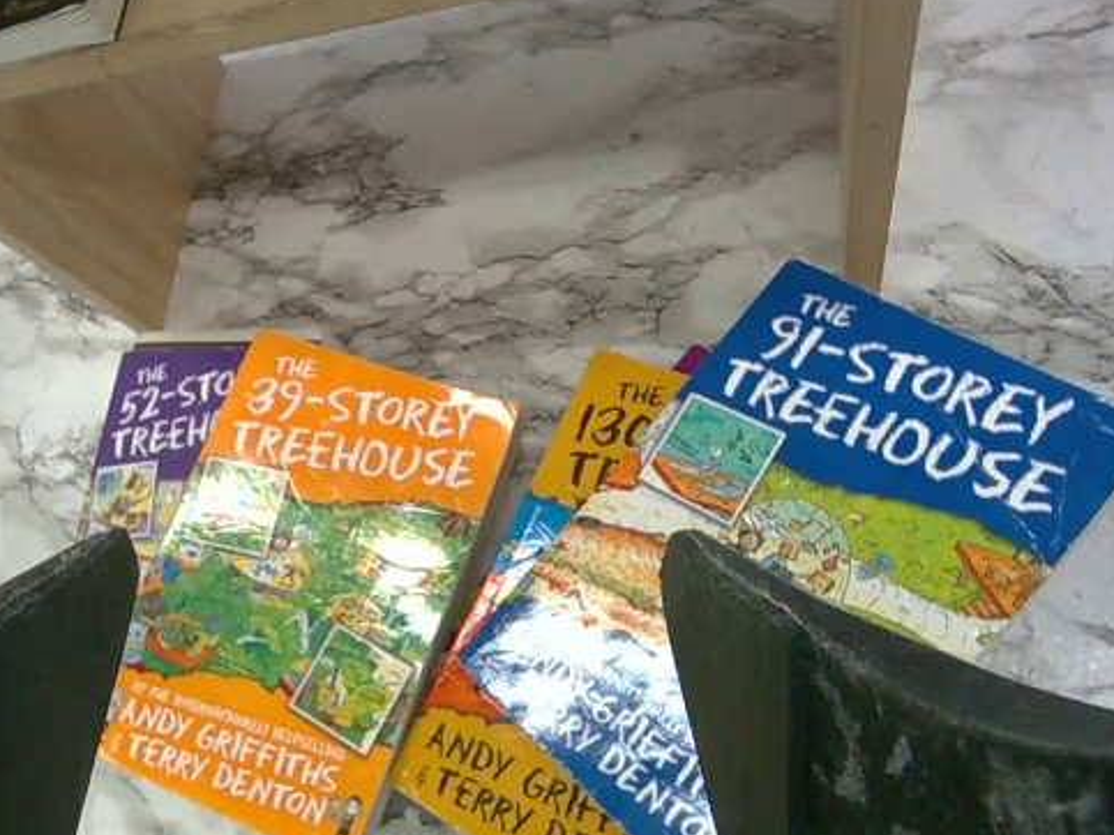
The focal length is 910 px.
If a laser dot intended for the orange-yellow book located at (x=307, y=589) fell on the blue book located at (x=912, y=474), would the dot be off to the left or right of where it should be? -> right
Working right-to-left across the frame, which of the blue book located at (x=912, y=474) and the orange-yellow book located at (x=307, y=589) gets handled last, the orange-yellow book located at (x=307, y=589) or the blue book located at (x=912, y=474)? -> the orange-yellow book
